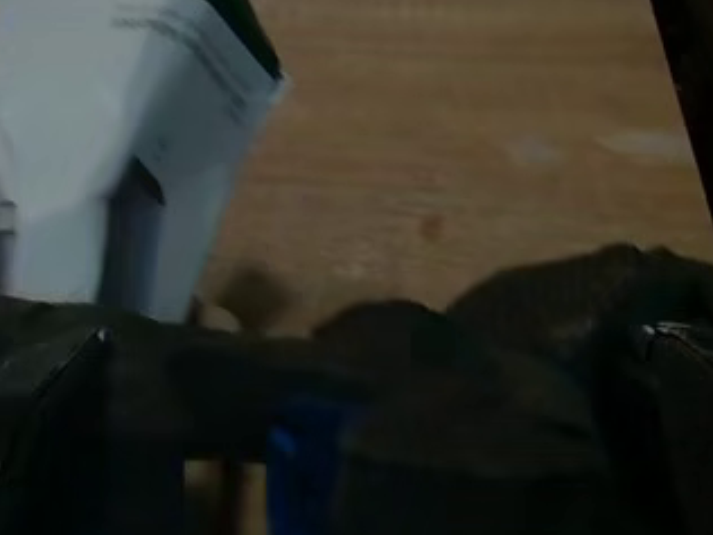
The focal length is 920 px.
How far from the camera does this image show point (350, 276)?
285mm

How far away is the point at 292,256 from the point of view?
0.29 m

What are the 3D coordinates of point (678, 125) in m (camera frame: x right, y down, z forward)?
(0.116, -0.052, 0.336)

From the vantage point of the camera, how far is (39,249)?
160 millimetres

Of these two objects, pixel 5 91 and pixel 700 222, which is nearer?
pixel 5 91

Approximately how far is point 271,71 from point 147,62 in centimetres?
5.0

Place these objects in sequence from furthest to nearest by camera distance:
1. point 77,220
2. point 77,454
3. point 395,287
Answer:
point 395,287
point 77,220
point 77,454

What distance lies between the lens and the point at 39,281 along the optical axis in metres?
0.16

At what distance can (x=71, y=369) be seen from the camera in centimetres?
9.1

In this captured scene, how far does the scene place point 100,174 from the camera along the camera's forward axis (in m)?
0.17

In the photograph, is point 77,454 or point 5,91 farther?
point 5,91

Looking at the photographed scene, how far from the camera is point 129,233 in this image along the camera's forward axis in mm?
182

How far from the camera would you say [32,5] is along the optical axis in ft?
0.58

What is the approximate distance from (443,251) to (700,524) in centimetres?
20.1

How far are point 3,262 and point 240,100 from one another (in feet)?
0.24

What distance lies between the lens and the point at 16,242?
0.16 m

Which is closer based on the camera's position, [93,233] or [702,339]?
[702,339]

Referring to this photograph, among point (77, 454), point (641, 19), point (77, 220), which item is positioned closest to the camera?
point (77, 454)

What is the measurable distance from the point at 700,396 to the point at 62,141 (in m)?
0.12

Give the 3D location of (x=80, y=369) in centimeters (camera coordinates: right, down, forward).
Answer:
(-2.9, 1.0, 9.4)

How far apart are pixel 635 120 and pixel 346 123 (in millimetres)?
107

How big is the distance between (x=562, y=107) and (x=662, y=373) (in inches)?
10.27

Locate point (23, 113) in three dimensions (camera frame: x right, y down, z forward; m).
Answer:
(-0.063, -0.029, 0.169)
